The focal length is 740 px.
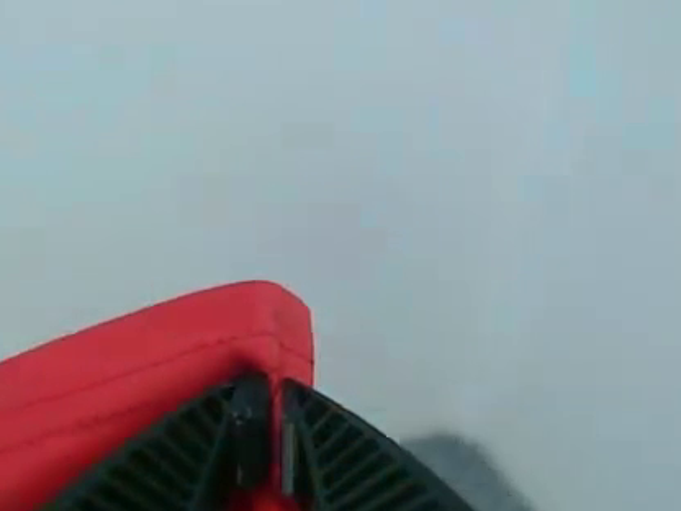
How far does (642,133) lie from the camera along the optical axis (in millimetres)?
577

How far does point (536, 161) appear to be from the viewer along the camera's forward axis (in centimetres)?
64.6

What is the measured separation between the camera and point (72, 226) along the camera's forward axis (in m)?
0.512

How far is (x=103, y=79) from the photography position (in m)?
0.472

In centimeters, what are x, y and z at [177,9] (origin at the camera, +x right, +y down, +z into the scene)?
(-10.4, -15.8, 47.0)

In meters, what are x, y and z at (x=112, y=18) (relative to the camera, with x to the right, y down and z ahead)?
(-0.142, -0.148, 0.456)

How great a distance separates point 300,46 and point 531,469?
44.1 cm

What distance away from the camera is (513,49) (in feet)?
1.928

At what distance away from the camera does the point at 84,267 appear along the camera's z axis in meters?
0.532

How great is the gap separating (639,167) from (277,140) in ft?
0.909

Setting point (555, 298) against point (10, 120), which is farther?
point (555, 298)

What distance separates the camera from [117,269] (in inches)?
21.42

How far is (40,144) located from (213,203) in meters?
0.131

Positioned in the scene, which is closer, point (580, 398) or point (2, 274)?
point (2, 274)

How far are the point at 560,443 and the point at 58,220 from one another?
46.3cm

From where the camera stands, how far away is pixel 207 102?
1.674 feet
